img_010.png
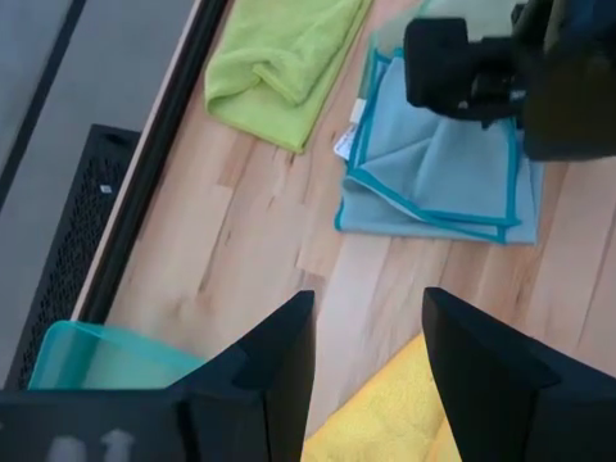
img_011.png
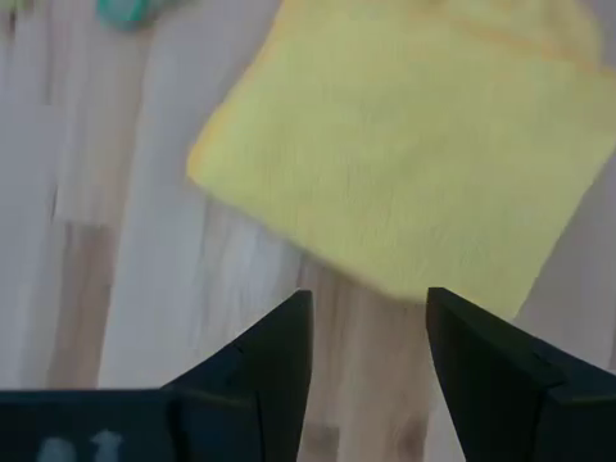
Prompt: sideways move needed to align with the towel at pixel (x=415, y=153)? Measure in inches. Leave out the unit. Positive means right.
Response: +1.2

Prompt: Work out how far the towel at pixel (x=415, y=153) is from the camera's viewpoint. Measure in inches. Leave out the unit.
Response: 7.8

